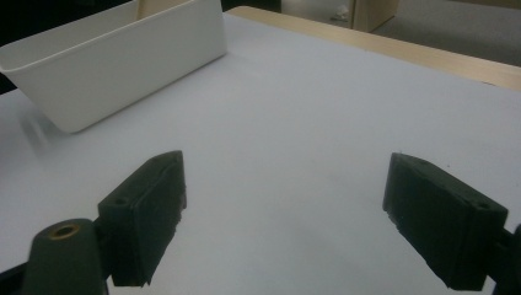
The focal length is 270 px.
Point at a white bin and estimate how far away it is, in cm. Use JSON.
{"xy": [85, 66], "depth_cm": 29.8}
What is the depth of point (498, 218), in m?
0.062
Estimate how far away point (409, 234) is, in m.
0.085
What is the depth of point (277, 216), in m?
0.219
